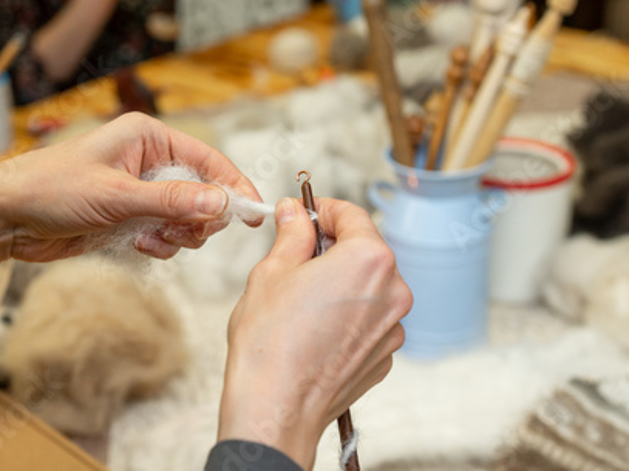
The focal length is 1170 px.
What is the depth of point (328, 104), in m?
1.013
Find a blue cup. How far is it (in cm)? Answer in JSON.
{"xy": [439, 254], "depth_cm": 81.3}
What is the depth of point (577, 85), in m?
1.175
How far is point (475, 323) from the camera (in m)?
0.834
